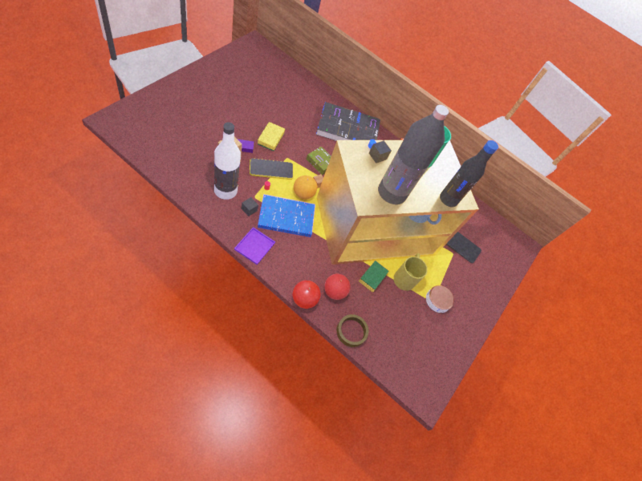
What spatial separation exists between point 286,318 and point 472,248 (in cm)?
101.1

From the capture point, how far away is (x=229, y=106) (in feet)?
5.439

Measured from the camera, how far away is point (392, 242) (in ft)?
4.895

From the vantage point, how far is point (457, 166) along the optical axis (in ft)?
4.399

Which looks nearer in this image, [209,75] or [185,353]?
[209,75]

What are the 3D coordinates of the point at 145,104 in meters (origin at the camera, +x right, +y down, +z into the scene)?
(-0.629, -0.488, 1.575)

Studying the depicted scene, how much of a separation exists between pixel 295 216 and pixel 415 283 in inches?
17.45

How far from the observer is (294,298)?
4.206ft

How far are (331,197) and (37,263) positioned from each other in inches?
60.52

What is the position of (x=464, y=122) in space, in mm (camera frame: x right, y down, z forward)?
(511, -422, 1567)

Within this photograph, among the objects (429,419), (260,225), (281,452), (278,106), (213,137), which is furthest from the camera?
(281,452)

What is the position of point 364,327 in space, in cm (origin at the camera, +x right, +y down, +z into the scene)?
(13.1, 26.0, 131.4)

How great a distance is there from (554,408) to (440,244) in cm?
141.5

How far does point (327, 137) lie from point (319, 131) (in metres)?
0.037

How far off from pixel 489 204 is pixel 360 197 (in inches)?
29.60

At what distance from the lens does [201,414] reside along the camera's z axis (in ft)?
6.203

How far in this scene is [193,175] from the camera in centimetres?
147.1

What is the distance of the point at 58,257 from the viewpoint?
2.090 m

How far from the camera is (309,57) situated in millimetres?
1838

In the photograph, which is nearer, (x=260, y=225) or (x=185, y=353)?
(x=260, y=225)

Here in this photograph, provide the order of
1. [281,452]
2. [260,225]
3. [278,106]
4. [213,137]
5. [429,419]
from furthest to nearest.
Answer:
[281,452]
[278,106]
[213,137]
[260,225]
[429,419]

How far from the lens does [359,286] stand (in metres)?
1.399
